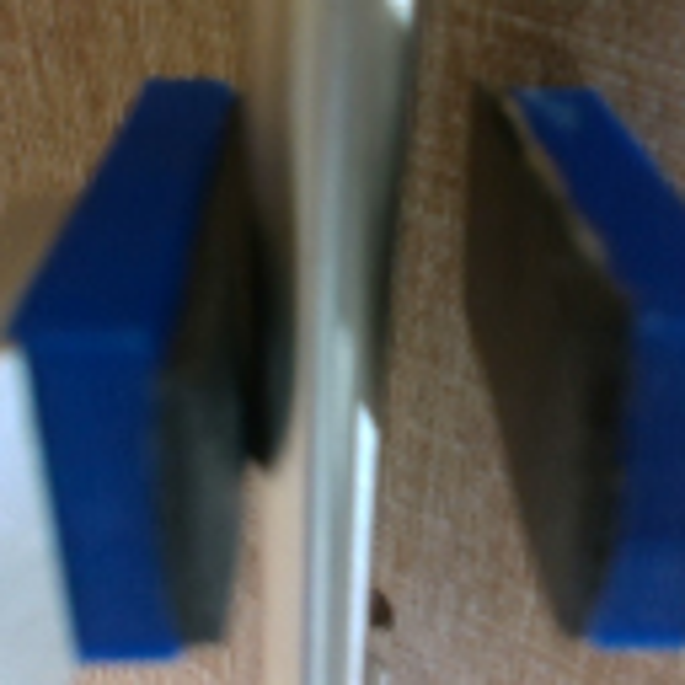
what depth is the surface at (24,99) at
7.1 inches, roughly.
